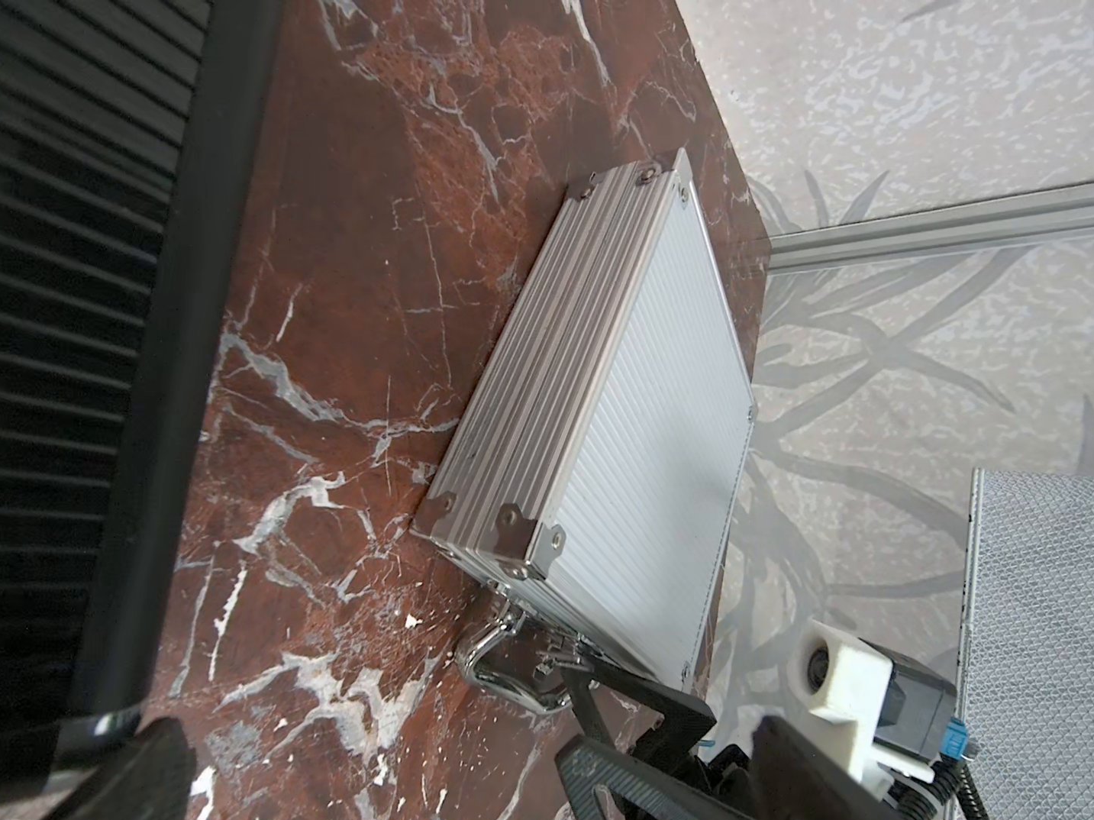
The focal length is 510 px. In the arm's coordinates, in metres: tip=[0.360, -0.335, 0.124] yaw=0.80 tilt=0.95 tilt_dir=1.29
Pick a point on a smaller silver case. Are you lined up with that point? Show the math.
Smaller silver case: pixel (582, 491)
Going straight down, the gripper lands at: (231, 609)
Offset right in the image ≈ 0.107 m
Offset up in the image ≈ 0.030 m
Image right, in the arm's axes = (cos(yaw), sin(yaw)) = (cos(0.80), sin(0.80)) = (0.697, 0.717)
Image up, in the arm's axes = (-sin(yaw), cos(yaw)) = (-0.717, 0.697)
Move = offset right * image right + offset up * image up = 0.107 * (0.697, 0.717) + 0.030 * (-0.717, 0.697) = (0.053, 0.098) m
Target = tip + move = (0.360, -0.335) + (0.053, 0.098) = (0.413, -0.237) m
Distance to move = sqrt(0.053^2 + 0.098^2) = 0.111 m
Lined up (within 0.02 m)? 0.111 >= 0.02, so no
